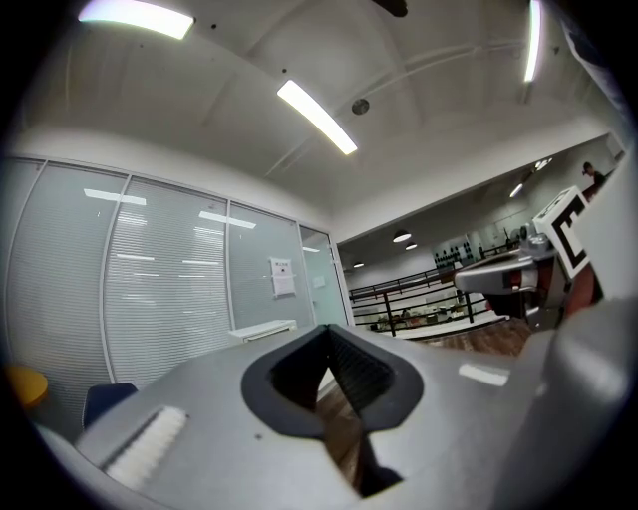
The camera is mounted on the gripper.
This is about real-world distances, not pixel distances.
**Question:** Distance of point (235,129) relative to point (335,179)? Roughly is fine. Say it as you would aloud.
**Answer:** Two hundred thirty centimetres.

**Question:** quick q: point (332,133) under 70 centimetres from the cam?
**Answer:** No.

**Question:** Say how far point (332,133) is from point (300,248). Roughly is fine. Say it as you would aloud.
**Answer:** One hundred fifty-eight centimetres.

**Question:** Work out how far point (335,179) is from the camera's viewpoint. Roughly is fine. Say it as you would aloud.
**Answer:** Three hundred thirty centimetres.

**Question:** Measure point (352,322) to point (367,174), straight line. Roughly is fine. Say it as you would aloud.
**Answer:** Two hundred ninety-three centimetres.

